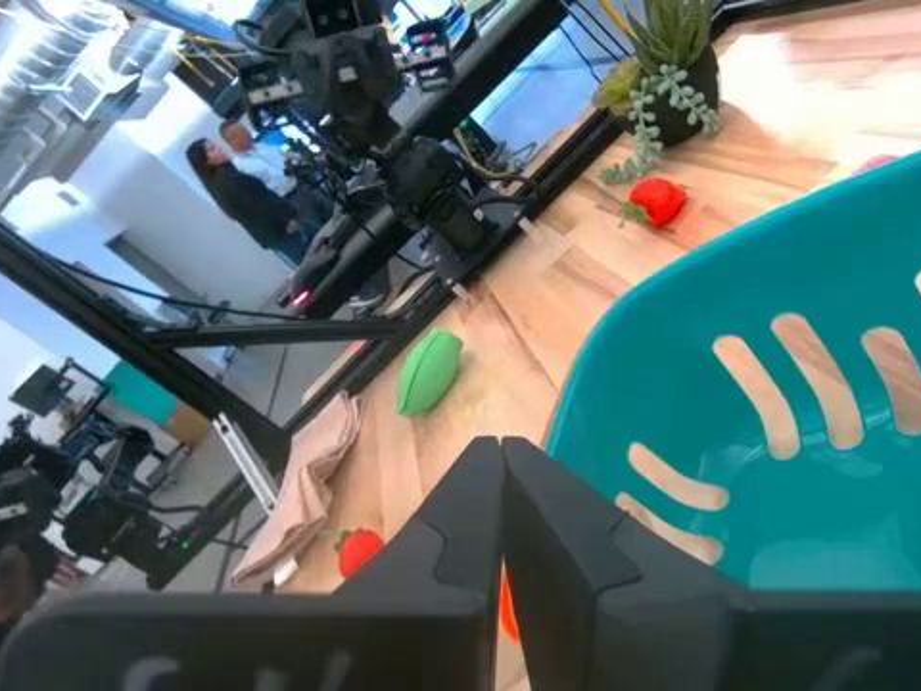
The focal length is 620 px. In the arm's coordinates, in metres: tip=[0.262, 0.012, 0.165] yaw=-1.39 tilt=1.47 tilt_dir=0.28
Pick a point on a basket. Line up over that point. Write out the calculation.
Basket: pixel (895, 509)
Going straight down, the gripper lands: below the picture
Error right in the picture ≈ 0.044 m
Error up in the picture ≈ 0.079 m
Picture right, in the arm's axes = (cos(yaw), sin(yaw)) = (cos(-1.39), sin(-1.39)) = (0.180, -0.984)
Picture up, in the arm's axes = (-sin(yaw), cos(yaw)) = (0.984, 0.180)
Move = error right × picture right + error up × picture up = 0.044 × (0.180, -0.984) + 0.079 × (0.984, 0.180) = (0.086, -0.029) m
Goal = tip + move = (0.262, 0.012) + (0.086, -0.029) = (0.348, -0.017) m
Distance to move = √(0.086² + (-0.029)²) = 0.091 m
Lined up to begin with (within 0.02 m)? 0.091 ≥ 0.02, so no
